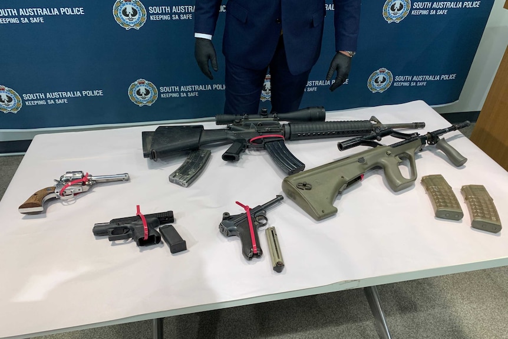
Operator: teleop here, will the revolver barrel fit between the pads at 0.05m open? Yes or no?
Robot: Yes.
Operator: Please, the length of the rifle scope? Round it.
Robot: Around 0.4m.
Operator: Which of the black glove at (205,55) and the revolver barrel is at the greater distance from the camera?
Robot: The black glove.
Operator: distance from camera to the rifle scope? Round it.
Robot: Around 1.6m.
